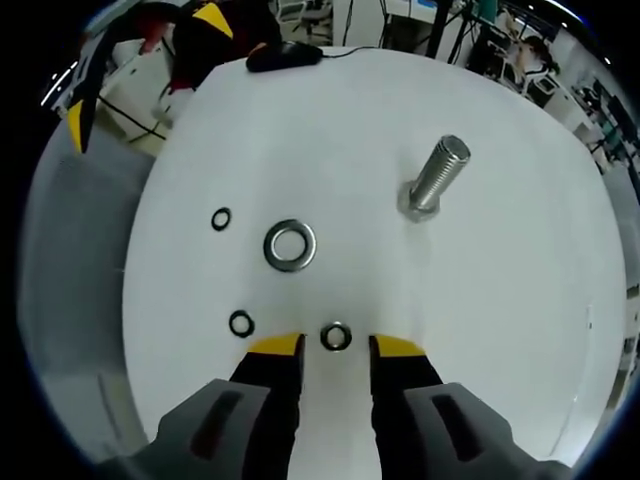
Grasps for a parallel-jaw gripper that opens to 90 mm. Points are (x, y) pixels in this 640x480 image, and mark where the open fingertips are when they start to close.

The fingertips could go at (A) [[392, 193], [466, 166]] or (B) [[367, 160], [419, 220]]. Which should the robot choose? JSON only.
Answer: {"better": "A", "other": "misses"}

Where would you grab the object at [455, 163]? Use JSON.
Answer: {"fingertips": [[406, 159], [459, 202]]}

